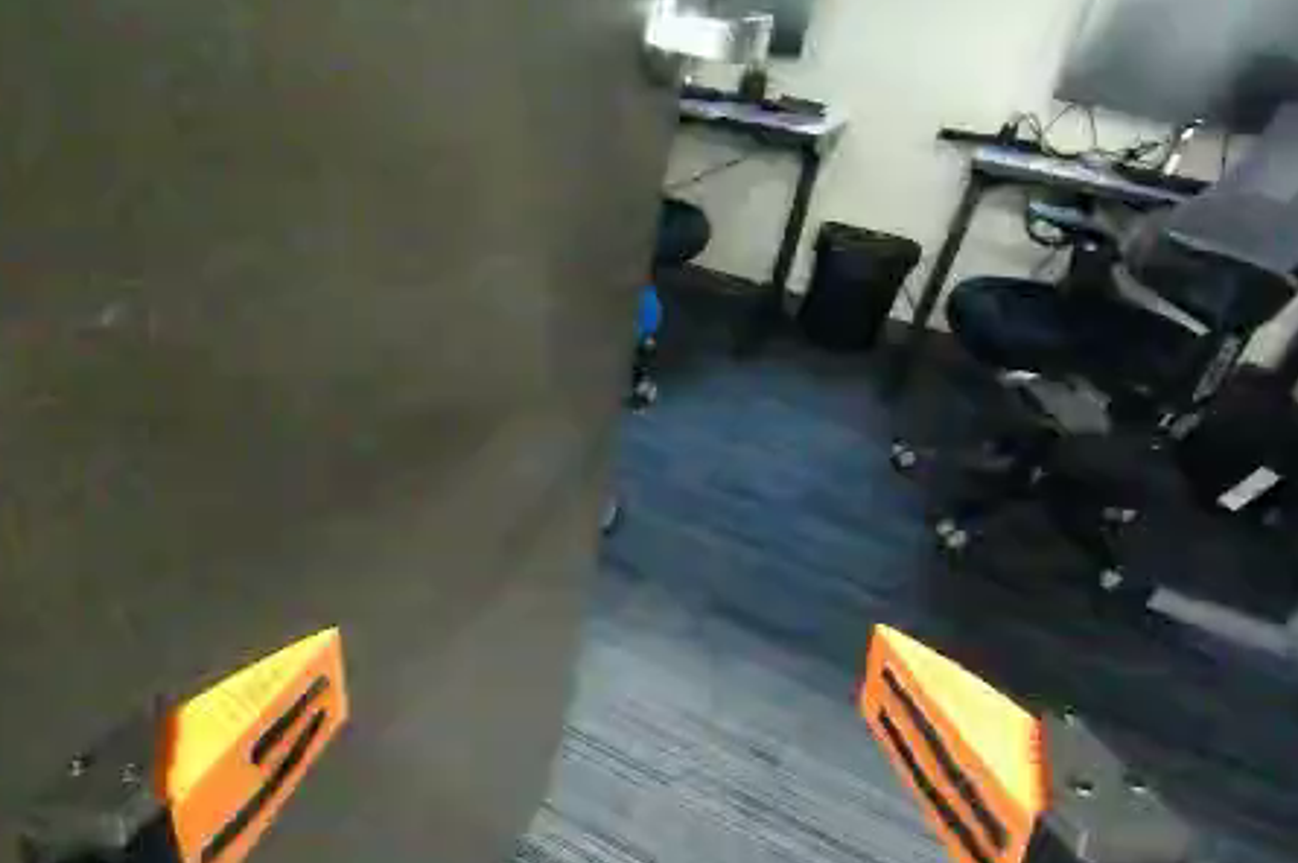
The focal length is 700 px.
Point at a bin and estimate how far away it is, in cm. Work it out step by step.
Location: (859, 287)
Endpoints: (808, 279), (893, 299)
Size in the image = sqrt((893 - 808)**2 + (299 - 279)**2) = 87 px
Real size ~ 32.8 cm
Distance from the camera = focal length * real size / size in the image = 700 * 32.8 / 87 = 263.9 cm
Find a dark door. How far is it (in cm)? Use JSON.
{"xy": [126, 348], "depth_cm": 17.4}
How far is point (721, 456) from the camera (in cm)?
194.9
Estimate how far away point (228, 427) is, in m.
0.215
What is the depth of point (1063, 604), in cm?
158.4
